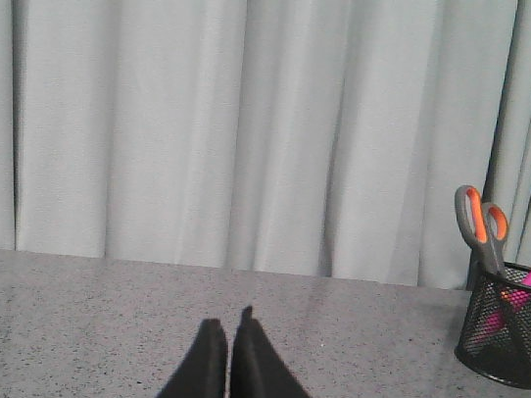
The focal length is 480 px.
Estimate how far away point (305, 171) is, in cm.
63.8
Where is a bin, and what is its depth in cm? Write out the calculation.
Location: (505, 326)
Opposite edges: (499, 276), (499, 381)
Apparent size = 381 - 276 = 105 px
Real size: about 9.7 cm
Depth = focal length * real size / apparent size = 480 * 9.7 / 105 = 44.3 cm
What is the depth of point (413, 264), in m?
0.70
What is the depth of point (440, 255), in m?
0.73
